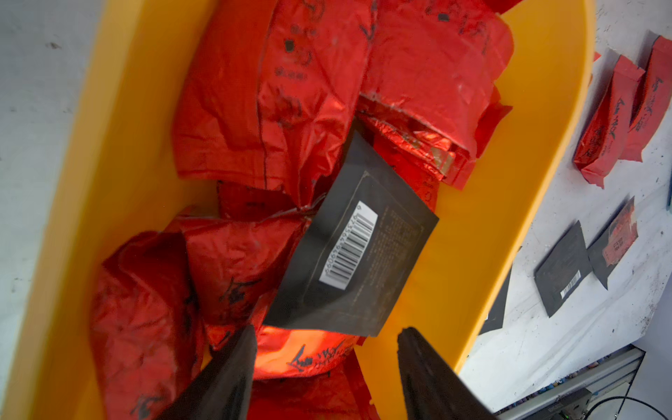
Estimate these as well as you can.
Q: Depth estimate for the surface at (389, 380), please.
A: Approx. 140 millimeters
Q: Is the black barcode sachet at (359, 247) further back in the scene than the yellow storage box at (473, 254)? True or false?
A: False
Q: Tell me the distance from the viewpoint to the surface at (244, 243).
A: Approx. 84 millimeters
Q: Find the depth of the surface at (217, 149).
A: Approx. 80 millimeters
Q: closest to cam between the surface at (537, 375) and the surface at (120, 371)?
A: The surface at (120, 371)
Q: Kindly provide the distance between the surface at (285, 117) and the black barcode sachet at (359, 247).
A: Approx. 58 millimeters
